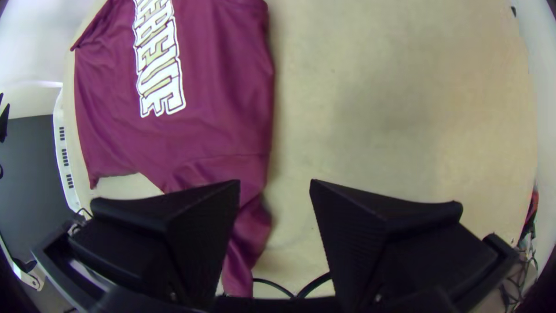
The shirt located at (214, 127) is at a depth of 18.9 centimeters.
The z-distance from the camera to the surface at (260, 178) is 17.9 centimeters.
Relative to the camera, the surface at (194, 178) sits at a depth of 20.6 centimeters.
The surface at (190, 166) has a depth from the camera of 20.5 centimeters.
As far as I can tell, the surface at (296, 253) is 18.5 centimeters from the camera.
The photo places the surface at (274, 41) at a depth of 16.6 centimeters.
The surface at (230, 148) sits 18.6 centimeters from the camera.
